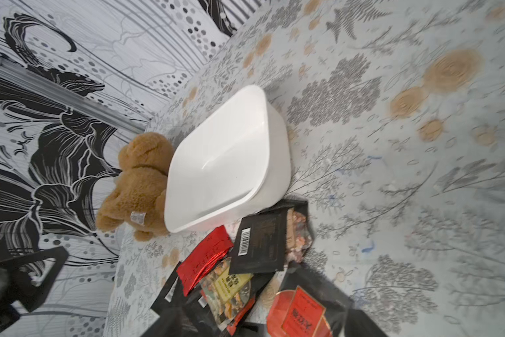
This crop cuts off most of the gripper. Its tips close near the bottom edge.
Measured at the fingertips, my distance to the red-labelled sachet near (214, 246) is 27 cm.
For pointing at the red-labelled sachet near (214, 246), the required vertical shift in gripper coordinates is down.
